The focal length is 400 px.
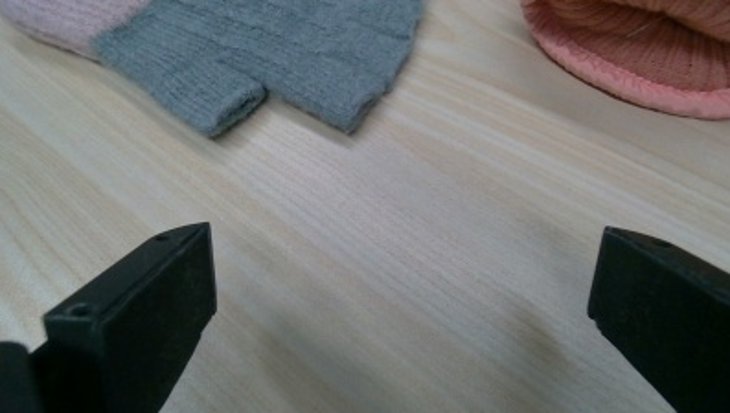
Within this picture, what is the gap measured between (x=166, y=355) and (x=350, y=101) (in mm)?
99

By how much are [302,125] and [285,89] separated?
0.014 metres

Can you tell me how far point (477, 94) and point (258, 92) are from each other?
0.081 m

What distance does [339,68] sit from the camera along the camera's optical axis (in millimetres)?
148

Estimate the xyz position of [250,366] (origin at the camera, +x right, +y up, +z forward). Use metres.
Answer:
(-0.031, -0.043, 0.107)

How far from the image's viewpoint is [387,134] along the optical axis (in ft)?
0.466

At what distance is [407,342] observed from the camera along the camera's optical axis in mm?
109

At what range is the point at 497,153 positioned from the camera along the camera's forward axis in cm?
13.8

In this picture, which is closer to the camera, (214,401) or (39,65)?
(214,401)

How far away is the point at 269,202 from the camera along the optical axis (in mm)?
130

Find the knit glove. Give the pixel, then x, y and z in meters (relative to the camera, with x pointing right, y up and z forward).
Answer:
(276, 43), at (-0.033, 0.062, 0.151)

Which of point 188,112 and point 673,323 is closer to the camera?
point 673,323

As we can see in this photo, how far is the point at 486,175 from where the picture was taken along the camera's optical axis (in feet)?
0.438

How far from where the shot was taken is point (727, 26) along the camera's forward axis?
0.399 feet

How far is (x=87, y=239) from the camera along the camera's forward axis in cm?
12.4

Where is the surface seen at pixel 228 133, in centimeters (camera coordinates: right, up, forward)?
(-4.9, 2.7, 14.4)

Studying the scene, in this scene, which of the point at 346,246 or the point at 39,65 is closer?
the point at 346,246

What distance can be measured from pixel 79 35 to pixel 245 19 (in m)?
0.063
